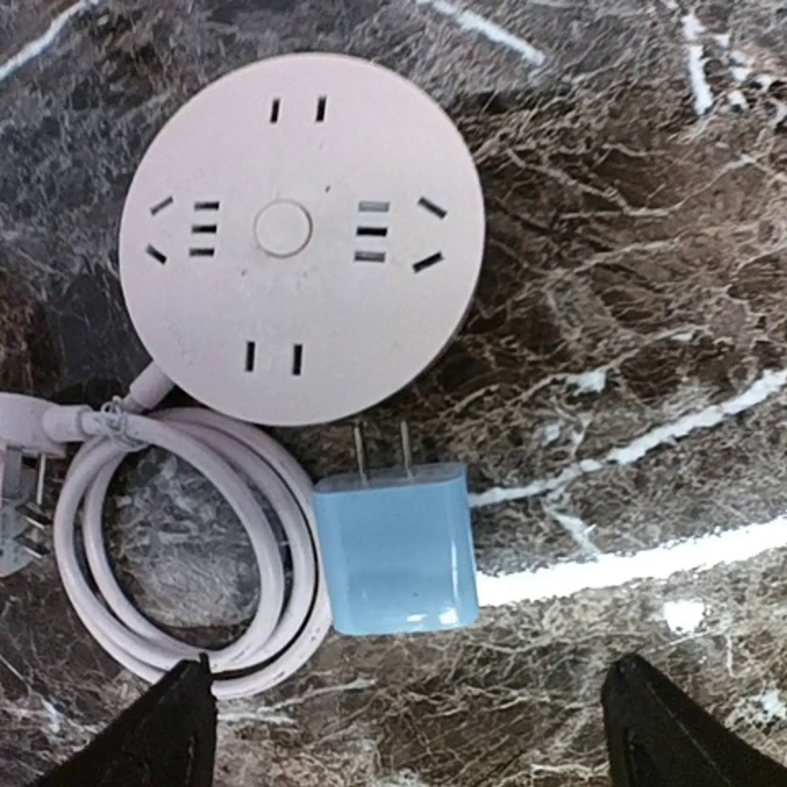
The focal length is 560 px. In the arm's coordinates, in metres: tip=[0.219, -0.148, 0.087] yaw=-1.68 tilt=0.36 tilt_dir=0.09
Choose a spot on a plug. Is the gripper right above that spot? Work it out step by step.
Plug: pixel (394, 528)
Spot straight below the gripper: (430, 587)
Error right in the picture ~ -0.009 m
Error up in the picture ~ 0.016 m
Picture right, in the arm's axes = (cos(yaw), sin(yaw)) = (cos(-1.68), sin(-1.68)) = (-0.109, -0.994)
Picture up, in the arm's axes = (-sin(yaw), cos(yaw)) = (0.994, -0.109)
Move = error right * picture right + error up * picture up = -0.009 * (-0.109, -0.994) + 0.016 * (0.994, -0.109) = (0.017, 0.007) m
Goal = tip + move = (0.219, -0.148) + (0.017, 0.007) = (0.236, -0.141) m
Distance to move = sqrt(0.017**2 + 0.007**2) = 0.018 m
Lined up (within 0.02 m)? 0.018 < 0.02, so yes
